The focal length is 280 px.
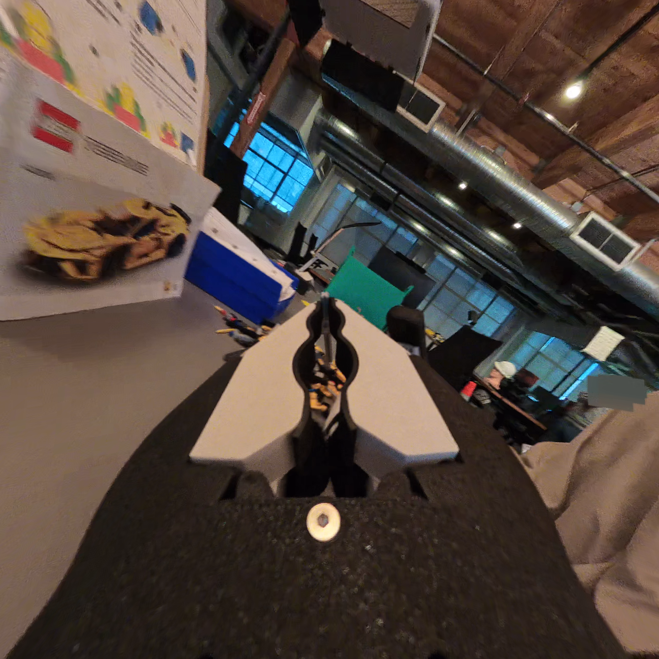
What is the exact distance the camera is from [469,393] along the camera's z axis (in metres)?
2.128

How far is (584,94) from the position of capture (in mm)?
2579

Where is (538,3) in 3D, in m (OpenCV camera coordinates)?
(1.545, -2.414, 2.048)

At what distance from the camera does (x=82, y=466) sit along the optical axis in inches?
7.12

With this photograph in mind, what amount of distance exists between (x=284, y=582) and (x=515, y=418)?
401.1 cm

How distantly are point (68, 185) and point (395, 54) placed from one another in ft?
2.494

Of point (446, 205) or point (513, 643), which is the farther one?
point (446, 205)

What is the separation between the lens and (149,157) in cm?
28.7

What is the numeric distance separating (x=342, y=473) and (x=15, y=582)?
0.637 ft

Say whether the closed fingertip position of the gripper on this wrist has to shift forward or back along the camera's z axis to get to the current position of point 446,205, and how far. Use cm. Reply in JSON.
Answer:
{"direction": "forward", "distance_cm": 469.5}

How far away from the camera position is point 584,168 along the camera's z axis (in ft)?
9.672

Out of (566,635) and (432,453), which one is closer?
(566,635)

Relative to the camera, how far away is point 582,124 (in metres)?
2.826

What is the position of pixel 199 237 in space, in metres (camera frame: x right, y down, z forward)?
(-0.246, -0.174, 0.525)

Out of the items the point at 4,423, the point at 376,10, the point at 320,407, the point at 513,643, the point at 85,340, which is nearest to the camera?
the point at 513,643

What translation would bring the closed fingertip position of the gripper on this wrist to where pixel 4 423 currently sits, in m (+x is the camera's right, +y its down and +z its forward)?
(-0.206, 0.074, 0.023)

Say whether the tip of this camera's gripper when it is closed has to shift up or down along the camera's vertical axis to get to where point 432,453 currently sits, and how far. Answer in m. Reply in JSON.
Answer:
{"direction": "down", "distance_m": 0.044}

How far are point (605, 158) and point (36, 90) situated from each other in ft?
11.990

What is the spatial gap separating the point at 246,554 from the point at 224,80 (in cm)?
661.1

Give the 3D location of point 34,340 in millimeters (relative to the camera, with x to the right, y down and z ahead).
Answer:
(-255, 10, 239)

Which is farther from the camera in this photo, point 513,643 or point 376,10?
point 376,10

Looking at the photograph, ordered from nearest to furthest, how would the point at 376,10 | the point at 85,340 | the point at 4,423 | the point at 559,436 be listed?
the point at 4,423 < the point at 85,340 < the point at 376,10 < the point at 559,436

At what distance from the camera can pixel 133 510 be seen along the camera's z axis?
2.15 inches

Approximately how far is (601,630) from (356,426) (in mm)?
50

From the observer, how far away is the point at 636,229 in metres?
3.296

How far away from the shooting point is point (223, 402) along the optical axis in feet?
0.255

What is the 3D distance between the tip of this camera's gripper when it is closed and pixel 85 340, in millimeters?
269
